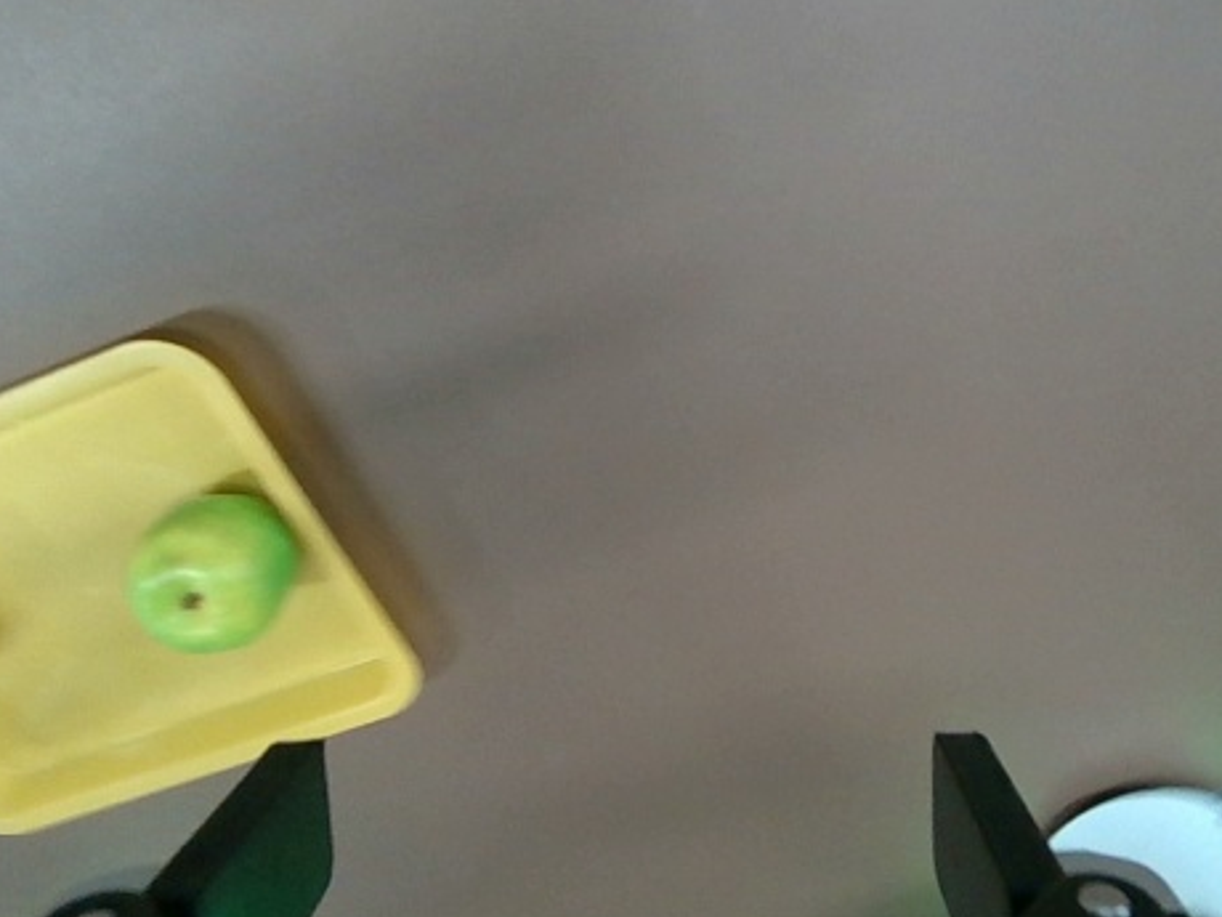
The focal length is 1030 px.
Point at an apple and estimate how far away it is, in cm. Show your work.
Pixel: (211, 575)
Endpoints: (213, 495), (213, 649)
Apparent size = 649 - 495 = 154 px
Actual size ≈ 8.0 cm
Depth = focal length * actual size / apparent size = 1030 * 8.0 / 154 = 53.5 cm
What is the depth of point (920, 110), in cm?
48.4
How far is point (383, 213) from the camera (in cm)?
50.3
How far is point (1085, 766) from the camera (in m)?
0.68
